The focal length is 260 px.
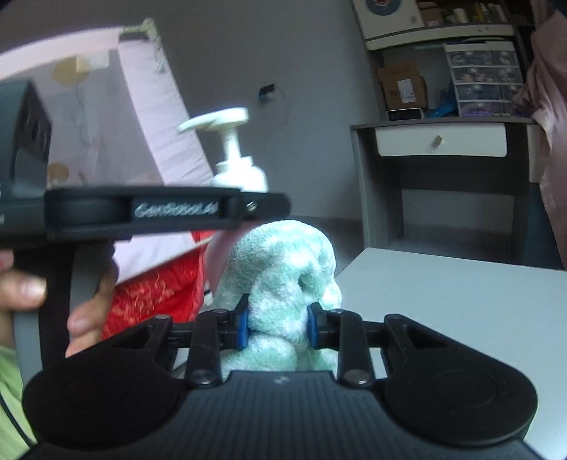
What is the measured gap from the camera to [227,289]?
5.10 inches

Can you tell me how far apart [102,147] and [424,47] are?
4.769ft

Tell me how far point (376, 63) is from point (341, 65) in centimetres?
29.9

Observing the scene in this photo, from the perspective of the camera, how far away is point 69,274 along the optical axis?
0.098 metres

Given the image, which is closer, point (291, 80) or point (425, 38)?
point (425, 38)

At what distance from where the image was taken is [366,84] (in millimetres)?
1357

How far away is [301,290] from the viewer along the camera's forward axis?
0.367ft

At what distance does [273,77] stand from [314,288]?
204.5 cm

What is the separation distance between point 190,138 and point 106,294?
0.657 meters

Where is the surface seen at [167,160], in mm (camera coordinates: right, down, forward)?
(-299, -194, 607)

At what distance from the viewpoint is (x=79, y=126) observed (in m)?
0.432

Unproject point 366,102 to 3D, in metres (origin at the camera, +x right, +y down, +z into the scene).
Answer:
(0.510, -0.826, 1.410)

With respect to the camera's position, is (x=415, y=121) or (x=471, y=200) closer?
(x=415, y=121)

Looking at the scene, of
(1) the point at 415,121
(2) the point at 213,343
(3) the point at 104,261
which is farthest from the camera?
(1) the point at 415,121

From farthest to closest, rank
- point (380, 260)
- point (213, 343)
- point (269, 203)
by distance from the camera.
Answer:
point (380, 260) → point (269, 203) → point (213, 343)

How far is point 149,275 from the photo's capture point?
558mm

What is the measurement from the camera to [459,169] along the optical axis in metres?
1.207

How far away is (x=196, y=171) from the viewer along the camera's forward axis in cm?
66.3

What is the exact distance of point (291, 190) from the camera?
6.904ft

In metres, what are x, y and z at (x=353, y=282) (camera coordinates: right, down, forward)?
(0.095, 0.064, 0.349)

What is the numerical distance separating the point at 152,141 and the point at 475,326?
0.737 meters

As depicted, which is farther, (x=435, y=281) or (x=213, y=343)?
(x=435, y=281)

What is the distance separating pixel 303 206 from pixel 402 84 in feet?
3.995
